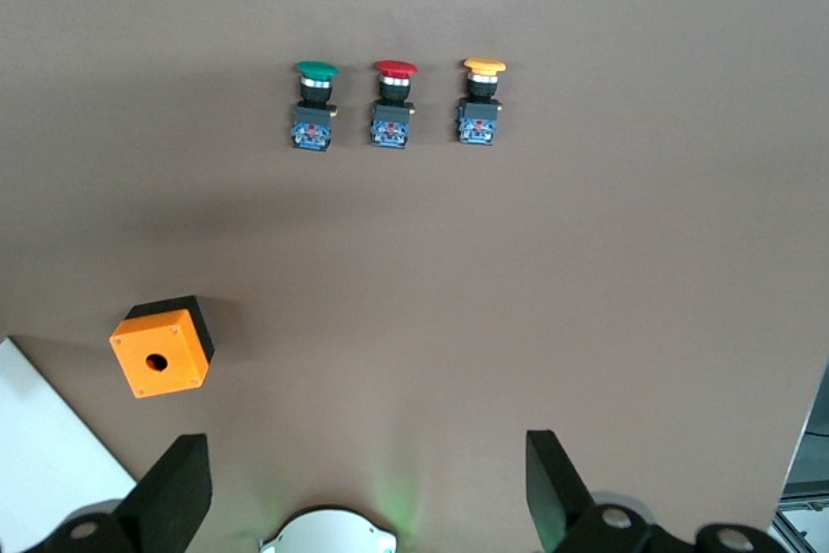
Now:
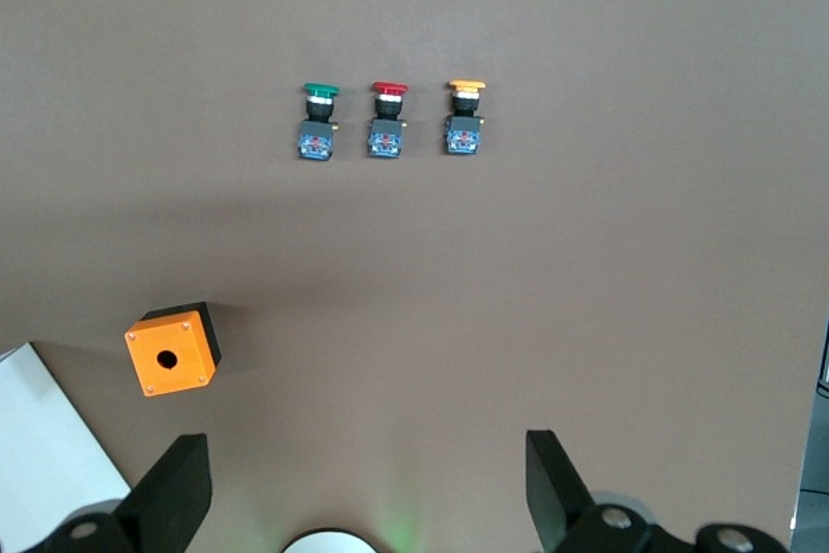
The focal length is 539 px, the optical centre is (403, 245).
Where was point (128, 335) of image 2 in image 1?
[113, 338]
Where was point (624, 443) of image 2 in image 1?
[626, 430]
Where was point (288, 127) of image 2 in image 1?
[279, 110]
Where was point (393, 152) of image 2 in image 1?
[399, 142]
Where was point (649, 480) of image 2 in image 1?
[647, 462]
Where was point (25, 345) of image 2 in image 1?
[5, 341]
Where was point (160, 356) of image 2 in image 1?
[149, 359]
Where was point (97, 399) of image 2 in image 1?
[87, 390]
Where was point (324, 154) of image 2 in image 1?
[321, 144]
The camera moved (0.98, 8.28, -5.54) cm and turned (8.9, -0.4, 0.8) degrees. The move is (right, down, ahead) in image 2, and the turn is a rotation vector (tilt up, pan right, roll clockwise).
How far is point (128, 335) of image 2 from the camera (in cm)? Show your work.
Same point in image 1: (113, 338)
Lens distortion: small
With the camera's turn undone = (113, 338) rotated by (-8.9, 0.4, -0.8) degrees = (108, 431)
Disparity in y = 431 - 335 = 96 px
Pixels from centre = 431 - 245 = 186 px
Depth = (focal length * move down - pixels from centre * move ahead) / disparity = (539 * 8.28 - 186 * (-5.54)) / 96 = (4462.92 - (-1030.44)) / 96 = 5493.36 / 96 = 57.2 cm
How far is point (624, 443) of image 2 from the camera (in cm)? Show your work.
Same point in image 1: (626, 430)
Lens distortion: small
With the camera's turn undone = (626, 430) rotated by (-8.9, 0.4, -0.8) degrees = (649, 527)
Disparity in y = 527 - 443 = 84 px
Pixels from centre = 527 - 245 = 282 px
Depth = (focal length * move down - pixels from centre * move ahead) / disparity = (539 * 8.28 - 282 * (-5.54)) / 84 = (4462.92 - (-1562.28)) / 84 = 6025.2 / 84 = 71.7 cm
